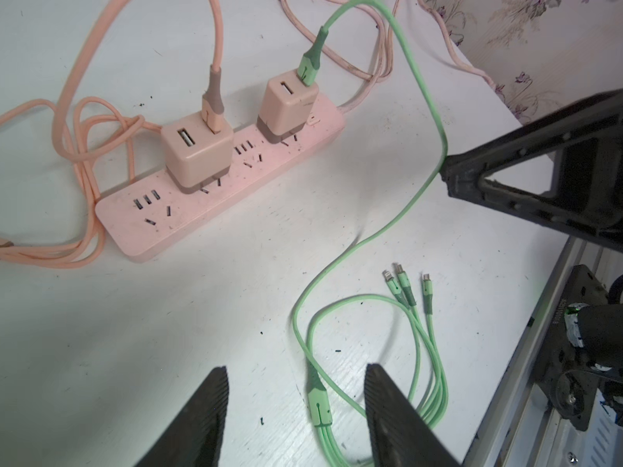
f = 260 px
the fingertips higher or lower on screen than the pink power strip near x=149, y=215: lower
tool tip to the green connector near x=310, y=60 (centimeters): 19
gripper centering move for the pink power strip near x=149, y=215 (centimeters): 10 left, then 1 up
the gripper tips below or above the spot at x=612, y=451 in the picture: above
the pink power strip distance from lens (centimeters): 18
